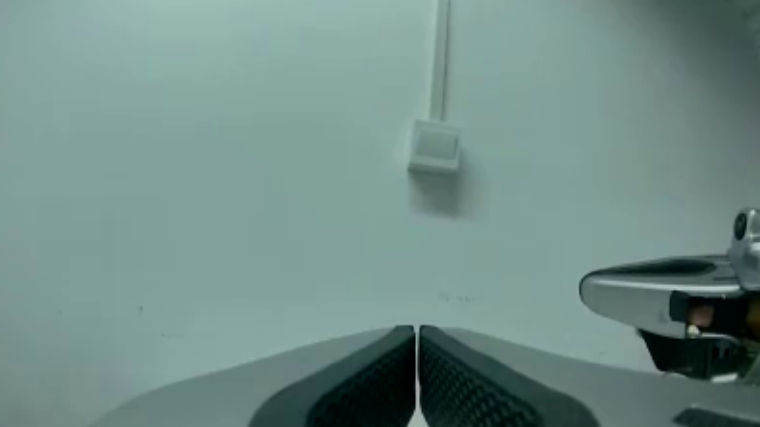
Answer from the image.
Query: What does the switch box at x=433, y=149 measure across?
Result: ~9.1 cm.
